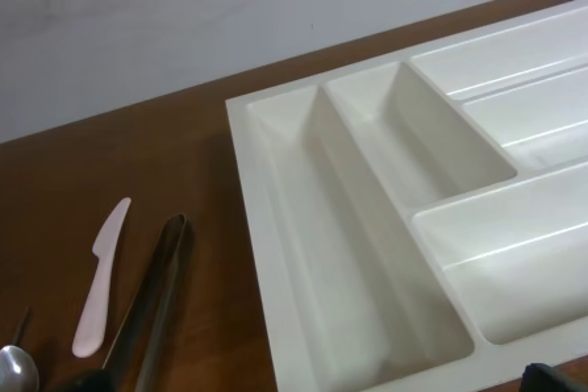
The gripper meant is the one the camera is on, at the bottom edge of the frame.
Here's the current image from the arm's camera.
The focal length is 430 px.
Check whether the spoon seen at 16,380 lies right of the TCP.
No
What's the along-axis gap between the gripper tips and the white plastic knife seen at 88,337? Give it in centimeters. Roughly is fine.
16
To get my fingers lined up with the white plastic knife, which way and how far do I move sideways? Give it in centimeters. Roughly is fine.
left by 16
How far does the hand have to reach forward to get level with the spoon seen at 16,380? Give it in centimeters. Roughly is fine.
12
